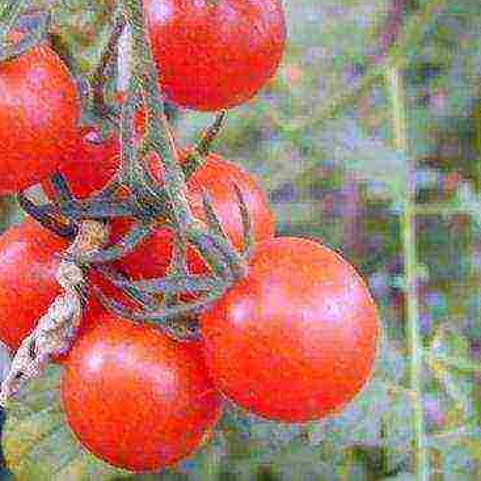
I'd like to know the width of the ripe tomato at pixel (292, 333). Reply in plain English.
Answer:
About 2.7 cm, judging by the image.
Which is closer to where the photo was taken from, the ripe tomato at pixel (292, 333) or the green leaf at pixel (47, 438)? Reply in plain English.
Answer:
That's the ripe tomato.
